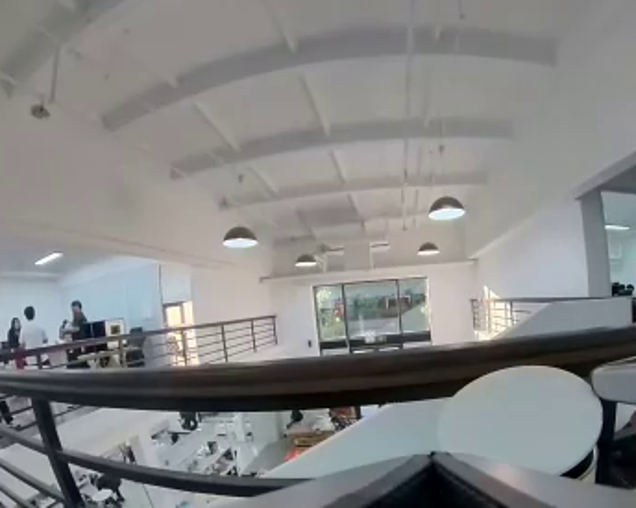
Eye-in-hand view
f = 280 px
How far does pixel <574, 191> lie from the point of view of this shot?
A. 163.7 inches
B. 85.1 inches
B.
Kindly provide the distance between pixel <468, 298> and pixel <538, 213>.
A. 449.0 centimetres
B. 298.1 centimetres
B.
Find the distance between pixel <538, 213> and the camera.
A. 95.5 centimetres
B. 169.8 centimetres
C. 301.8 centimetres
C.
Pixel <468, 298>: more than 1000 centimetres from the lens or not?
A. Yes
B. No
B.
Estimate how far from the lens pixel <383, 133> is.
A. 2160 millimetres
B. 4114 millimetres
B.
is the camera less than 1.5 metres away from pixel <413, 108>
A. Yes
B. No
B.
